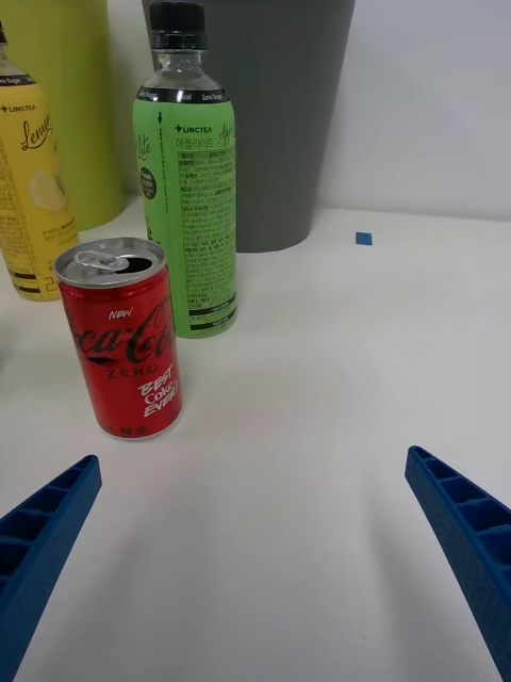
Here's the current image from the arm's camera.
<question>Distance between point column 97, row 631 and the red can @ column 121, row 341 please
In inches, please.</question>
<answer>4.8</answer>
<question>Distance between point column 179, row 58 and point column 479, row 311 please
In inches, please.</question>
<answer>12.2</answer>
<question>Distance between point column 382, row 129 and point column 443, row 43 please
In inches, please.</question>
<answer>4.1</answer>
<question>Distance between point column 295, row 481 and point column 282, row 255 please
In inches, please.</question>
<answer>11.4</answer>
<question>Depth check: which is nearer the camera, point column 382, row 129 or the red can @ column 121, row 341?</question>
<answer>red can @ column 121, row 341</answer>
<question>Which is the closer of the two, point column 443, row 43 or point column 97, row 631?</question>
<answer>point column 97, row 631</answer>
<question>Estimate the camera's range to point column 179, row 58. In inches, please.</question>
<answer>9.2</answer>
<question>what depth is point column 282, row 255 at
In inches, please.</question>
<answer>18.0</answer>
